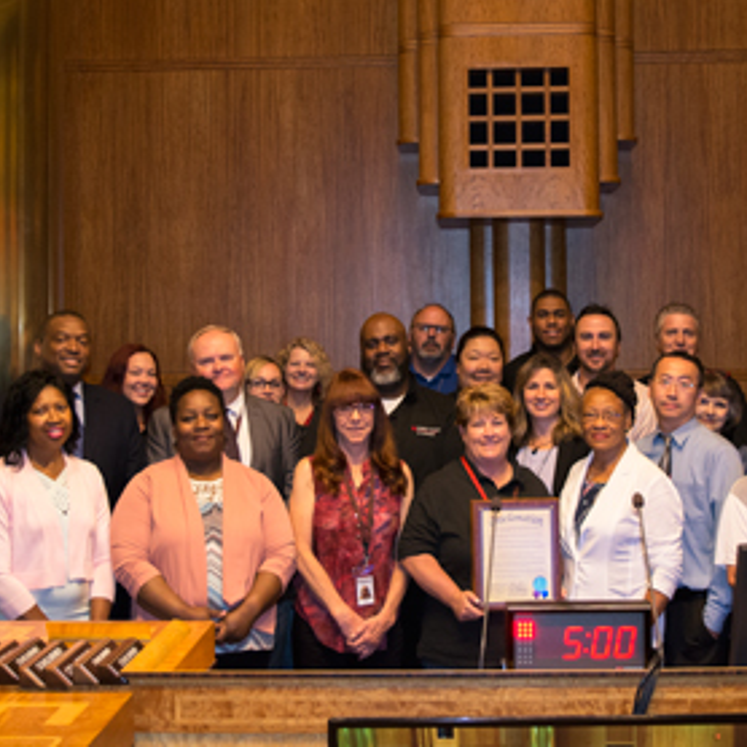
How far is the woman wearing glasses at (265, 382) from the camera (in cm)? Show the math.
Edges: (265, 356), (265, 400)
Real size across the line of sight ≈ 15.4 cm
Size in the image = 400 − 356 = 44 px
Focal length ≈ 1240 px
Distance = focal length × real size / size in the image = 1240 × 15.4 / 44 = 434.0 cm
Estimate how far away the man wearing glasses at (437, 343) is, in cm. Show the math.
Edges: (434, 302), (439, 393)
Real size across the line of sight ≈ 33.6 cm
Size in the image = √((439 − 434)² + (393 − 302)²) = 91 px
Distance = focal length × real size / size in the image = 1240 × 33.6 / 91 = 457.8 cm
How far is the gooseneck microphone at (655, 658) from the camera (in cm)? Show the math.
Edges: (641, 494), (641, 714)
Real size across the line of sight ≈ 33.3 cm
Size in the image = 714 − 494 = 220 px
Distance = focal length × real size / size in the image = 1240 × 33.3 / 220 = 187.7 cm
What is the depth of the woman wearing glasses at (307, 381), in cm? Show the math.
Edges: (290, 342), (307, 425)
Real size across the line of sight ≈ 30.6 cm
Size in the image = √((307 − 290)² + (425 − 342)²) = 85 px
Distance = focal length × real size / size in the image = 1240 × 30.6 / 85 = 446.4 cm
